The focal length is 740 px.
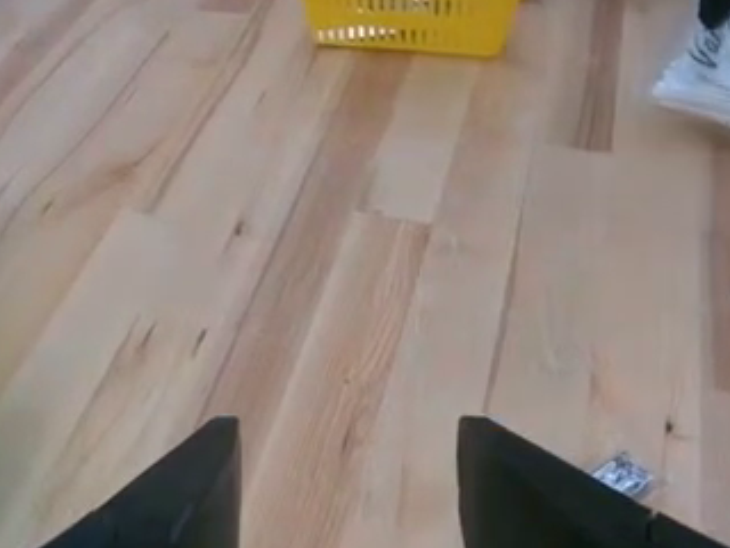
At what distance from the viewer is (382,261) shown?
39.0 centimetres

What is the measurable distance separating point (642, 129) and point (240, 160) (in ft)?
0.785

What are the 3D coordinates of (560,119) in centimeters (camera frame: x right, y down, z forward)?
(11.6, -9.2, 46.7)

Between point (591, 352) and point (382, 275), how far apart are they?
108mm

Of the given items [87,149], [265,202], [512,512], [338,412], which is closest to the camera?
[512,512]

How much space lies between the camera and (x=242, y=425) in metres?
0.325

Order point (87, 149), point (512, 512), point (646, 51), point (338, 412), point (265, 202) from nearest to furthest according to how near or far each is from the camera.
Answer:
1. point (512, 512)
2. point (338, 412)
3. point (265, 202)
4. point (87, 149)
5. point (646, 51)

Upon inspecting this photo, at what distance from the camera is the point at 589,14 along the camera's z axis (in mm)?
546

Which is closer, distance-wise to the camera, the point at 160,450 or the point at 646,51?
the point at 160,450

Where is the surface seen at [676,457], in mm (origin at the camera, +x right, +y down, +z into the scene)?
(128, 77, 315)

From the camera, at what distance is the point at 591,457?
315 mm

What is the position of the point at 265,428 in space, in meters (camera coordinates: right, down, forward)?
(-0.045, 0.069, 0.324)

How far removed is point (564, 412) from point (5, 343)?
0.270m

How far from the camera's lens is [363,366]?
346mm

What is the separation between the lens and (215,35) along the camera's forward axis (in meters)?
0.541

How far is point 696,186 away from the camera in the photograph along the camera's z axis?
1.398ft

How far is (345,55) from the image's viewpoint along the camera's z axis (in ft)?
1.702

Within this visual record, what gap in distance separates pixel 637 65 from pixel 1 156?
412 millimetres

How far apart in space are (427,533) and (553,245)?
174mm

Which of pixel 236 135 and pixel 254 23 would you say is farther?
pixel 254 23

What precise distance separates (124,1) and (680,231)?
0.439 metres

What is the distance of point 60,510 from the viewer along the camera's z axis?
0.972ft
